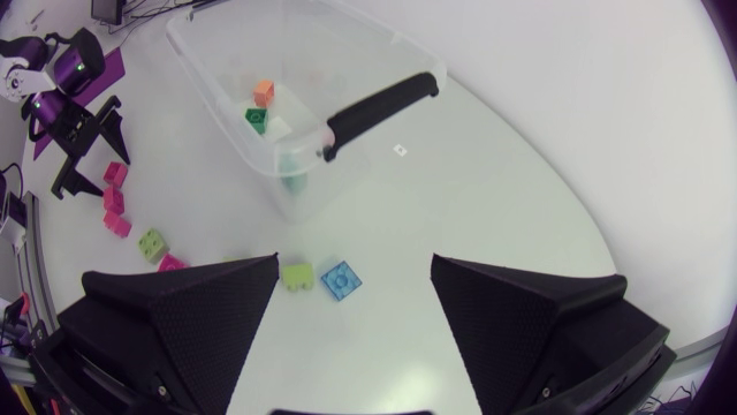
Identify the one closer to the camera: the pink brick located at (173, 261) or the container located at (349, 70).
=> The pink brick
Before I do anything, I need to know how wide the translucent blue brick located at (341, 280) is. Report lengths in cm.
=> Approx. 3.2 centimetres
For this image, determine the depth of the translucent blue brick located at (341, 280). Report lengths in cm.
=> Approx. 26.3 centimetres
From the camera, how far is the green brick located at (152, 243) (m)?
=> Approx. 0.235 metres
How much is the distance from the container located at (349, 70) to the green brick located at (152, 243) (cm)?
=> Approx. 31.6 centimetres
